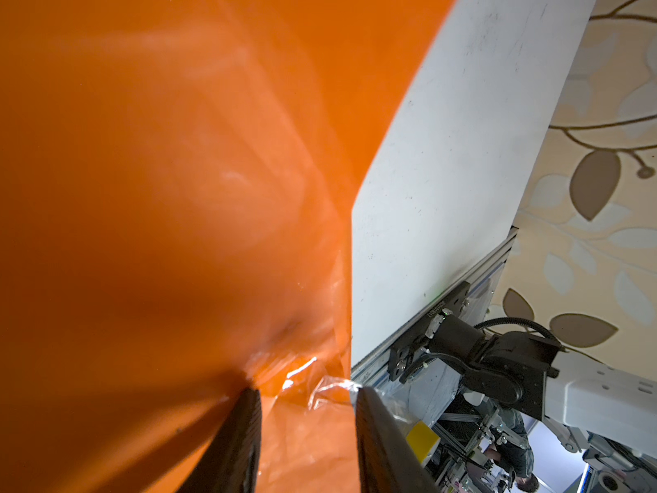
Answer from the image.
Q1. What depth does the camera see pixel (479, 336) at?
A1. Roughly 382 millimetres

Q2. Please report the distance between the lens and pixel (444, 328).
A2. Roughly 402 millimetres

Q3. camera to pixel (542, 217) distance pls
A3. Roughly 550 millimetres

Q4. Determine whether pixel (399, 435) or pixel (568, 251) is closer to the camera.
A4. Pixel (399, 435)

Q5. Which one is closer to the lens, pixel (617, 387) or pixel (619, 268), in this image?
A5. Pixel (617, 387)

